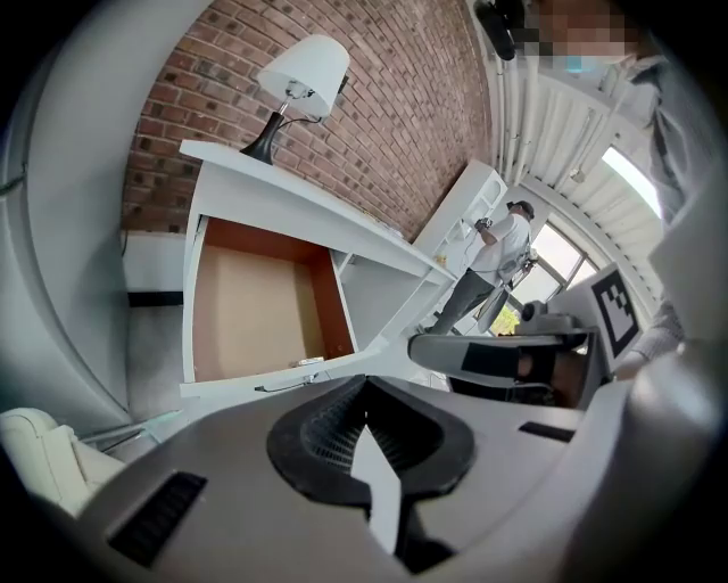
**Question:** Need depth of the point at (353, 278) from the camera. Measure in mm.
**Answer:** 1124 mm

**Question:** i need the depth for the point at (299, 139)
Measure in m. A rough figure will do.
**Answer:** 0.58 m

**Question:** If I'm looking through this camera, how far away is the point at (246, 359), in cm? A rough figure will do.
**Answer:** 27 cm

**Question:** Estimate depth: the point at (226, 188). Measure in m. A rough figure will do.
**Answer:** 0.18 m

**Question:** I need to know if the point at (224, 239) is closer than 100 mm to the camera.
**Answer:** nope

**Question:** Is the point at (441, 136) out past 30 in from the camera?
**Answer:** yep

